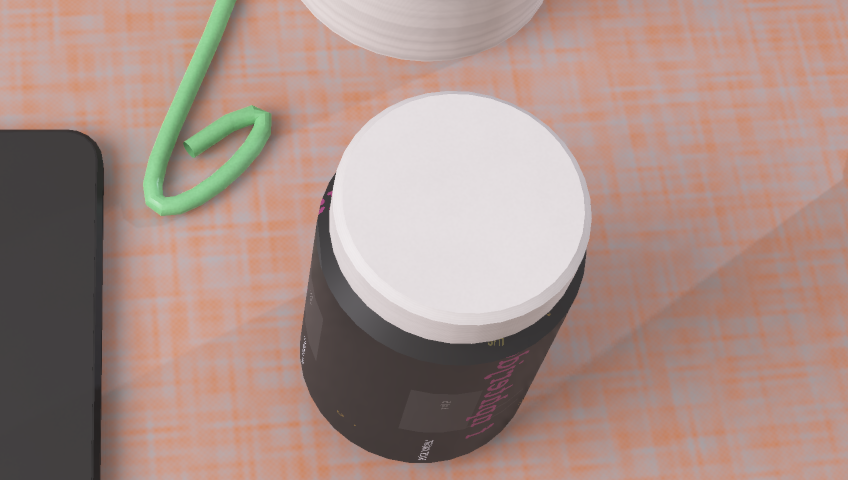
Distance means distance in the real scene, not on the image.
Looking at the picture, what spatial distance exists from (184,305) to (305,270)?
0.117ft

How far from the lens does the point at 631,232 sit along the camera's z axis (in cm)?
48.7

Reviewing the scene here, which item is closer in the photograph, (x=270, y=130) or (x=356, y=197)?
(x=356, y=197)

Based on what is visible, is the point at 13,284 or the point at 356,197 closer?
the point at 356,197

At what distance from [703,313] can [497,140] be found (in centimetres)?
12.6

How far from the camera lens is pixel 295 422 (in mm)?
450

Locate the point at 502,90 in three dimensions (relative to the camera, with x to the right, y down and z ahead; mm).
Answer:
(24, -46, 503)

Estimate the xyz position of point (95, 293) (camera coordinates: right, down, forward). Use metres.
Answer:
(-0.090, 0.015, 0.450)

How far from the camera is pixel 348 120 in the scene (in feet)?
1.614

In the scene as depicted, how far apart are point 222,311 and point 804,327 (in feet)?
0.553

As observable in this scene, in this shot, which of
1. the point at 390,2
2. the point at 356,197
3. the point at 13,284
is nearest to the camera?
the point at 356,197

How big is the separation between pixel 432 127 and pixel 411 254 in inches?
1.30

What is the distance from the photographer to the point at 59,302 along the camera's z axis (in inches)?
17.62

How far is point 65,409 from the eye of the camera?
43.5 cm

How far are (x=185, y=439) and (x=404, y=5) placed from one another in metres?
0.139

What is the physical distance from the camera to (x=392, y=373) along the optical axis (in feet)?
1.275

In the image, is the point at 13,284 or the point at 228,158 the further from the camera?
the point at 228,158

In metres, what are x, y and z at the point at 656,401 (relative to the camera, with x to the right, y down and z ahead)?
(0.066, 0.046, 0.465)

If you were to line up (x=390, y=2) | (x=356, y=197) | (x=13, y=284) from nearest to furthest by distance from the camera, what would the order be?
(x=356, y=197), (x=13, y=284), (x=390, y=2)

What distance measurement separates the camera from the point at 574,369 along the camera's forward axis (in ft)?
1.530

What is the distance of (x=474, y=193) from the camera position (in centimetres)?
37.4

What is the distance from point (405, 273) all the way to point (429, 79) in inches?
5.88

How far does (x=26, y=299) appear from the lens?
17.59 inches
